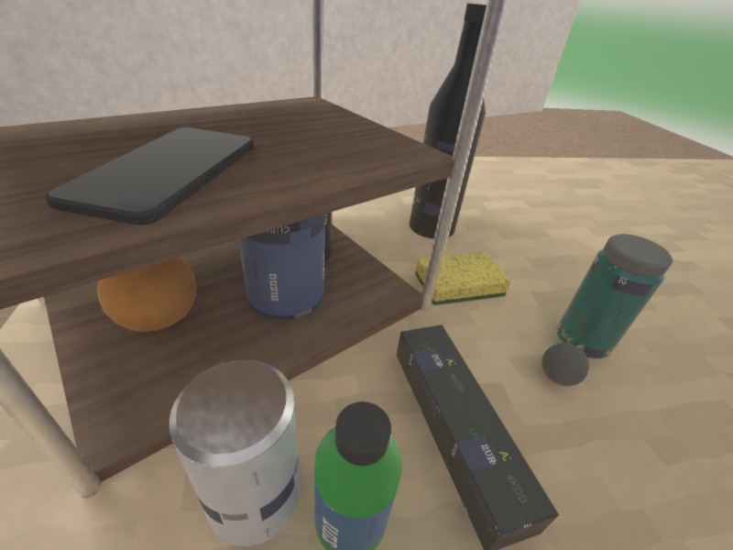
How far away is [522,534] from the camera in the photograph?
26.2 cm

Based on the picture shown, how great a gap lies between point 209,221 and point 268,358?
6.94 inches

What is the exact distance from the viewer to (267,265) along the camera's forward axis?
0.359 meters

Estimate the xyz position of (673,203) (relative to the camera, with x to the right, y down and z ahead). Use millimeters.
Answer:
(641, -150, 787)

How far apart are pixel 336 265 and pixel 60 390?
30.6cm

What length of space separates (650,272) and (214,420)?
0.378 m

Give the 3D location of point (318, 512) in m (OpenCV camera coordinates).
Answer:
(-0.030, 0.151, 0.239)

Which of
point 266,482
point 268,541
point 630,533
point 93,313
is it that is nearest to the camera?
point 266,482

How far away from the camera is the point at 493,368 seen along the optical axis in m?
0.399

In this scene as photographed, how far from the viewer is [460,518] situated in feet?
0.930

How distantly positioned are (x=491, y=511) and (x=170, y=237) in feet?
0.885

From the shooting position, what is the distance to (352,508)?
205mm

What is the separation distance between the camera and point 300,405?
347mm

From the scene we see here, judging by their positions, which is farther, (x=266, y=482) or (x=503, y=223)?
(x=503, y=223)

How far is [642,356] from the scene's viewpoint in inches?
17.00

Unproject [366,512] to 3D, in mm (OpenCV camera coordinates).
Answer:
(0, 132, 209)

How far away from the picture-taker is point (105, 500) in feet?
0.898

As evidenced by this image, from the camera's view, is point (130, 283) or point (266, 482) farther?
point (130, 283)

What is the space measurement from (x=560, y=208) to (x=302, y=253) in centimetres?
57.3

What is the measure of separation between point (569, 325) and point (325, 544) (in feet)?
1.069

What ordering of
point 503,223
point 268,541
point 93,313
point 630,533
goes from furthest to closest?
point 503,223
point 93,313
point 630,533
point 268,541

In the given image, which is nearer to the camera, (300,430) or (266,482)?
(266,482)

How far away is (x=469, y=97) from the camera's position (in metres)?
0.316
